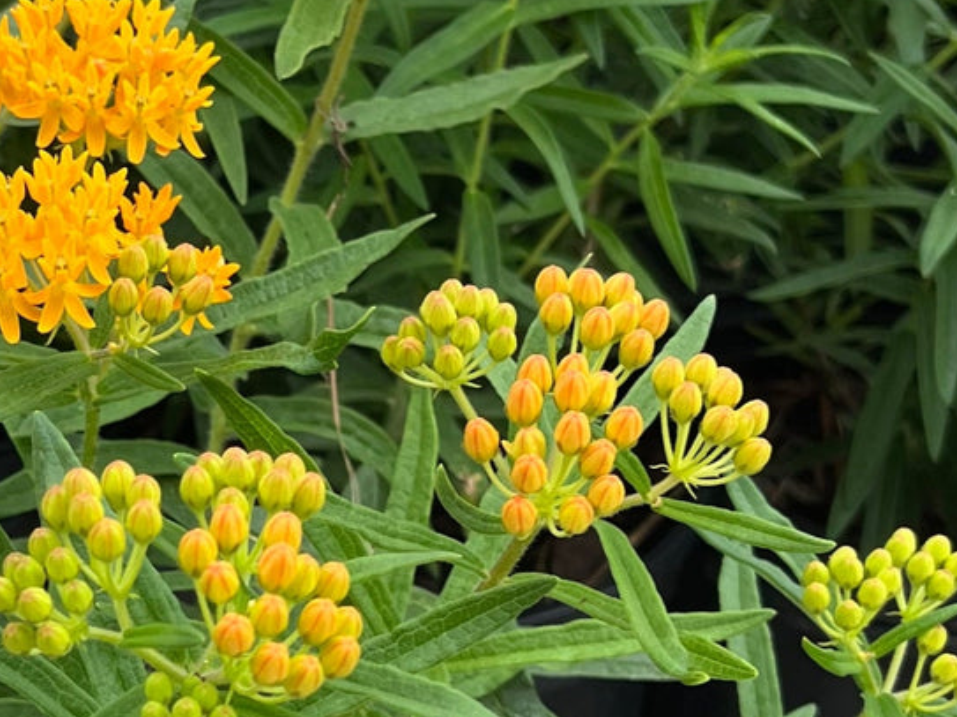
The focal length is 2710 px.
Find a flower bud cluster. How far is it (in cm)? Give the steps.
Pixel: (265, 576)
Opposite edges: (229, 450), (300, 696)
Size in the image = sqrt((300 - 229)**2 + (696 - 450)**2) = 256 px
Real size ~ 3.9 cm
Distance = focal length * real size / size in the image = 2710 * 3.9 / 256 = 41.3 cm
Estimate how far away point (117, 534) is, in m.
0.424
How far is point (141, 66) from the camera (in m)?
0.497
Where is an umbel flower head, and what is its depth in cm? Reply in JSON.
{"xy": [81, 256], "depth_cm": 46.5}
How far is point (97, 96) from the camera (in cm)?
49.3
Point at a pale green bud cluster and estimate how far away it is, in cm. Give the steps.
Pixel: (709, 421)
Opposite edges: (672, 356), (739, 478)
Size in the image = sqrt((739 - 672)**2 + (478 - 356)**2) = 139 px
Real size ~ 2.4 cm
Distance = focal length * real size / size in the image = 2710 * 2.4 / 139 = 46.8 cm
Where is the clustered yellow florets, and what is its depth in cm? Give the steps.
Pixel: (224, 569)
Opposite edges: (9, 555), (362, 622)
Size in the image = sqrt((362 - 9)**2 + (622 - 555)**2) = 359 px
Real size ~ 5.6 cm
Distance = focal length * real size / size in the image = 2710 * 5.6 / 359 = 42.3 cm
